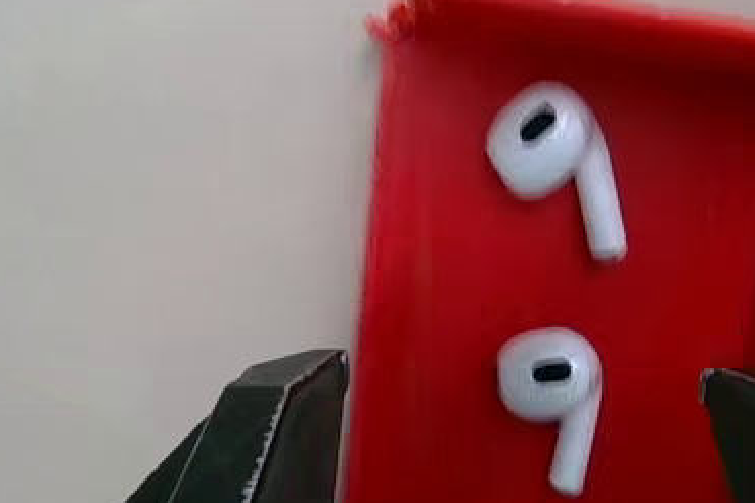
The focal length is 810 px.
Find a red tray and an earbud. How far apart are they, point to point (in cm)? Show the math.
Red tray: at (741, 131), depth: about 12.9 cm
Earbud: at (547, 140), depth: about 11.8 cm
Gap in the image plane: about 3.2 cm
Depth gap = 12.9 - 11.8 = 1.1 cm
Total distance = sqrt(gap in the image plane^2 + depth gap^2) = sqrt(3.2^2 + 1.1^2) = 3.4 cm
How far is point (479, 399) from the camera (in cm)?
13.6
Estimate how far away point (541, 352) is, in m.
0.125
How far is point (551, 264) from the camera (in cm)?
13.3
